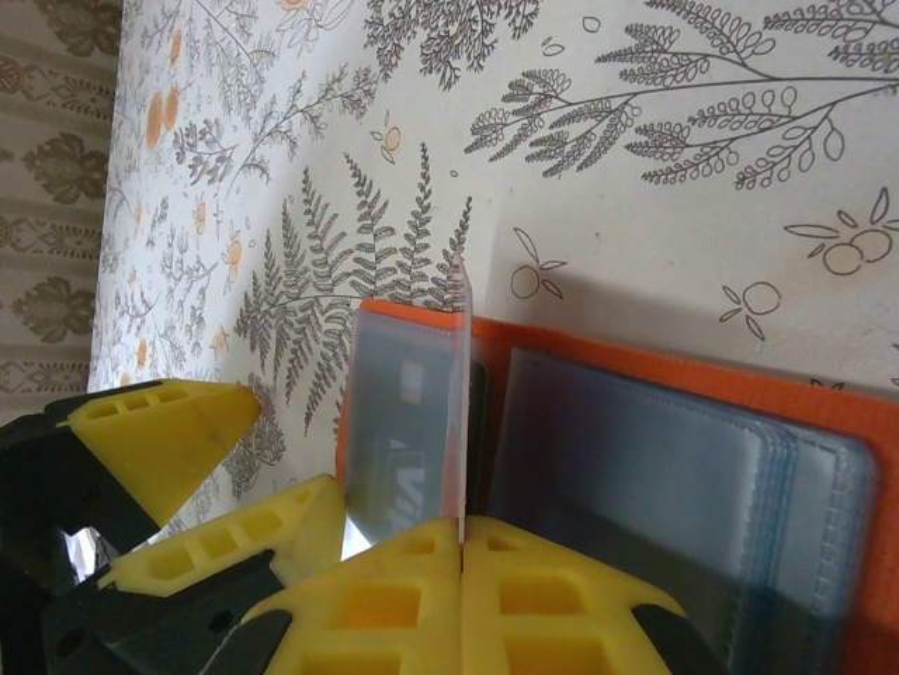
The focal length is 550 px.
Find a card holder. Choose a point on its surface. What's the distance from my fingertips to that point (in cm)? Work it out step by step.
Where the fingertips would meet: pixel (460, 546), depth ≈ 9.3 cm
Card holder: pixel (735, 506), depth ≈ 8.2 cm
Forward = object depth - fingertip depth = 8.2 - 9.3 = -1.1 cm
Right of the fingertips ≈ 4.1 cm
Down from the fingertips ≈ -1.0 cm
Total distance = sqrt(forward^2 + right^2 + down^2) = sqrt((-1.1)^2 + 4.1^2 + (-1.0)^2) = 4.4 cm
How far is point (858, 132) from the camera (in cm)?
8.3
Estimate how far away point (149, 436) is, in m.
0.201
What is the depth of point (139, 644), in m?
0.117
